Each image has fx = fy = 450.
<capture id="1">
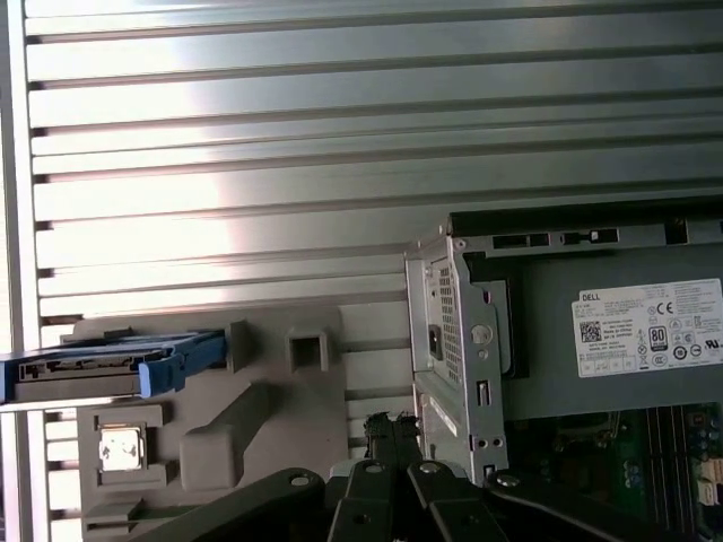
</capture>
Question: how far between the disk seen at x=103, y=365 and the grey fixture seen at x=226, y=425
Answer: Approximately 6.8 cm.

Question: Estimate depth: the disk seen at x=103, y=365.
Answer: Approximately 21.6 cm.

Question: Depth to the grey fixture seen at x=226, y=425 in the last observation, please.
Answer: Approximately 23.5 cm.

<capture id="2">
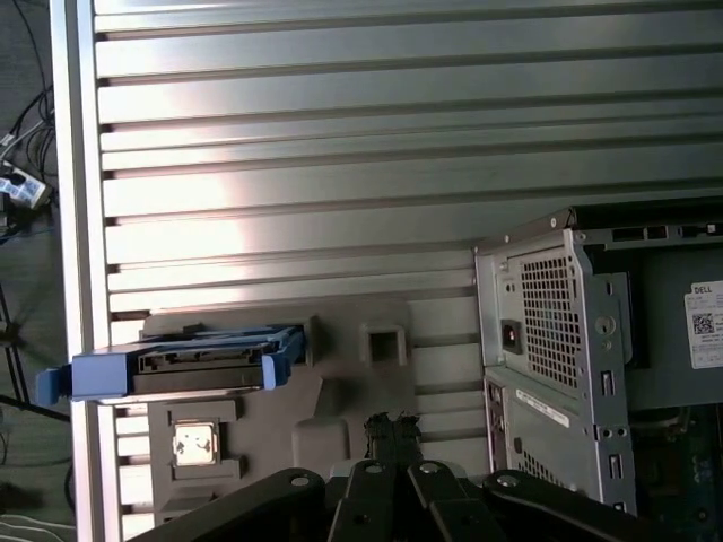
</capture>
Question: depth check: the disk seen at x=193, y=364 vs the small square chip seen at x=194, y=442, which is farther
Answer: The small square chip.

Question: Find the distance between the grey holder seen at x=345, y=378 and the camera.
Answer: Approximately 36.4 cm.

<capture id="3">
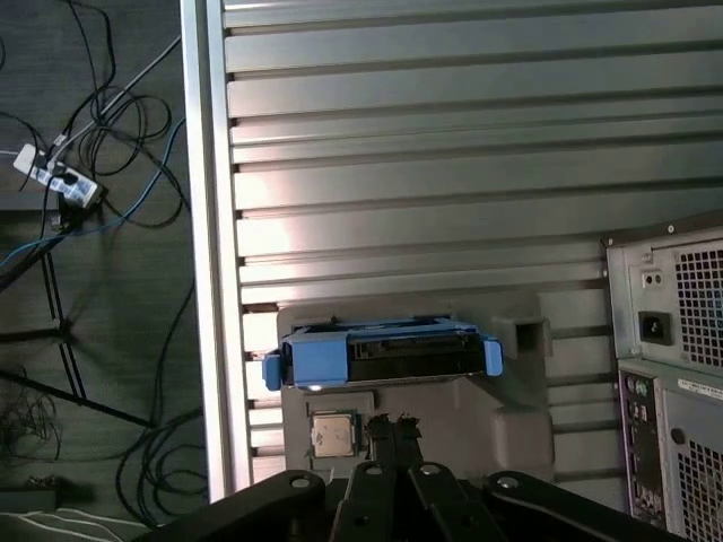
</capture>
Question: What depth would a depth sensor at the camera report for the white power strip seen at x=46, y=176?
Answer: Approximately 114.6 cm.

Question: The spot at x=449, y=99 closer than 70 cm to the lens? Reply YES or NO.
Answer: YES.

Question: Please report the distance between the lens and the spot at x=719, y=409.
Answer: Approximately 26.0 cm.

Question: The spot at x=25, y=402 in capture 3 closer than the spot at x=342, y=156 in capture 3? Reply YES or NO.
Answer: NO.

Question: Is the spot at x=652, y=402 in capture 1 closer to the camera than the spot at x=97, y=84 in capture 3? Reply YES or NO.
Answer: YES.

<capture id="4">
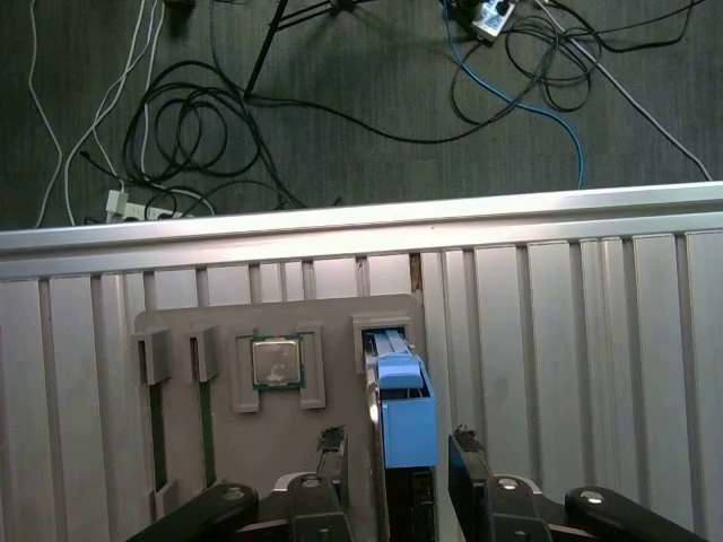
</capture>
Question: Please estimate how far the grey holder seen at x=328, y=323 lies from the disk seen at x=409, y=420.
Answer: Approximately 15.7 cm.

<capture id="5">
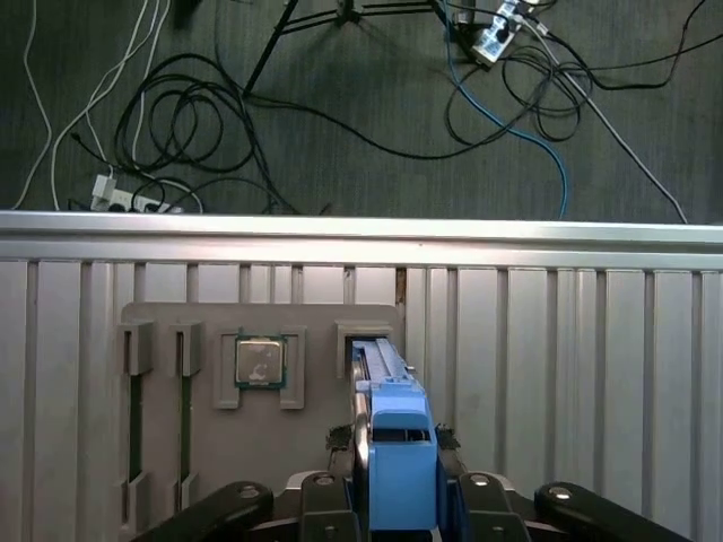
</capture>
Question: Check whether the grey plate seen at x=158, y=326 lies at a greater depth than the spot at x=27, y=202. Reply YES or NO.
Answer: NO.

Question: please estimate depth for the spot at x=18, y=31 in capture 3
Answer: Approximately 121.2 cm.

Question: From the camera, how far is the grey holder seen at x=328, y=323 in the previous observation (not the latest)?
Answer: Approximately 32.1 cm.

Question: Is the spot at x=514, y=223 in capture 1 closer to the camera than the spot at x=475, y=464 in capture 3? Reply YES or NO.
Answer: YES.

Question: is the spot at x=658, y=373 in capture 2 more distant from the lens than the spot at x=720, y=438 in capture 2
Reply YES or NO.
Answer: NO.

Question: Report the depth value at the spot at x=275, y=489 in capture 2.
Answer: Approximately 10.2 cm.

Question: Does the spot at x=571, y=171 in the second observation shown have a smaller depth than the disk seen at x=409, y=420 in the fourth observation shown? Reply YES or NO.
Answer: NO.

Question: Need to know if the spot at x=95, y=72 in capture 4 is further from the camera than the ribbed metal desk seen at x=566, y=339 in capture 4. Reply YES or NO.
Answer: YES.

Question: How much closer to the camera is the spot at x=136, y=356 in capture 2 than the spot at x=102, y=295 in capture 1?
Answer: 15.1 cm.

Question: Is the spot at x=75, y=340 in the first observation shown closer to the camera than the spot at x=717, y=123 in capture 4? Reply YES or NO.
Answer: YES.

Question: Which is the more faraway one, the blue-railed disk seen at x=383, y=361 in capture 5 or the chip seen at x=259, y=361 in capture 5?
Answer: The chip.

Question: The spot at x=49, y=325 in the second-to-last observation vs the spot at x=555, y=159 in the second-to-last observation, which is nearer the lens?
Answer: The spot at x=49, y=325 in the second-to-last observation.

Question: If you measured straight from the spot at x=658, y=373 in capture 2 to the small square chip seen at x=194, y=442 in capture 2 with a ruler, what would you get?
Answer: Approximately 31.4 cm.

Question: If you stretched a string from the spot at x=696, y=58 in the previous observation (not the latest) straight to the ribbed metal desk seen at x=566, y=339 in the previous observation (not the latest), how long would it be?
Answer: Approximately 126.1 cm.

